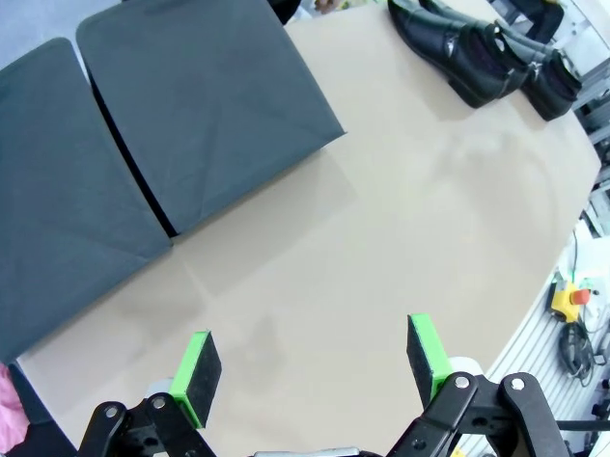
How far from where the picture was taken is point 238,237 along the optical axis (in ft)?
1.261

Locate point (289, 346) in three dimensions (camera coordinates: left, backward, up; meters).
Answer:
(0.018, -0.370, -0.130)

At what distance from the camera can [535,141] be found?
0.605m

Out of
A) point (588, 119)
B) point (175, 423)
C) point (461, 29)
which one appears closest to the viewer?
point (175, 423)

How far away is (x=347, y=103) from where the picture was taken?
0.475 m

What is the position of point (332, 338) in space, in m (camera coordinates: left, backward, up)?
(-0.031, -0.386, -0.126)

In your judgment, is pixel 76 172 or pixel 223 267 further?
pixel 223 267

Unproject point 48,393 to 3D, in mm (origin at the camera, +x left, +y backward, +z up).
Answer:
(277, -275, -177)

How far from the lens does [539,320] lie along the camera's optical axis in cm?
66.2

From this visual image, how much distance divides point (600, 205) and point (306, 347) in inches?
114.69

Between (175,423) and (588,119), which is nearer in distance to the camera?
(175,423)

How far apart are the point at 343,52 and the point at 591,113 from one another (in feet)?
8.692

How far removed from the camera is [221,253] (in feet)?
1.229

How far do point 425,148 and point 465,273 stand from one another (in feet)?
0.633

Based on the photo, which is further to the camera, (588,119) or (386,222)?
(588,119)

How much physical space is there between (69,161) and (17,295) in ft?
0.428

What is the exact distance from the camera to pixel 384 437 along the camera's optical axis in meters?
0.371

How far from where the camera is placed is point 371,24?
54.1 cm

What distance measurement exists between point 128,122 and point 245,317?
23.1 centimetres

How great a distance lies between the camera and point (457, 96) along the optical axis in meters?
0.555

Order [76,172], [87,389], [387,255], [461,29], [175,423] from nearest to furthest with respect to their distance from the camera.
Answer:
[175,423]
[76,172]
[87,389]
[387,255]
[461,29]

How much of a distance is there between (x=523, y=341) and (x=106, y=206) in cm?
78.9

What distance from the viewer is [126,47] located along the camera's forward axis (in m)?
0.284
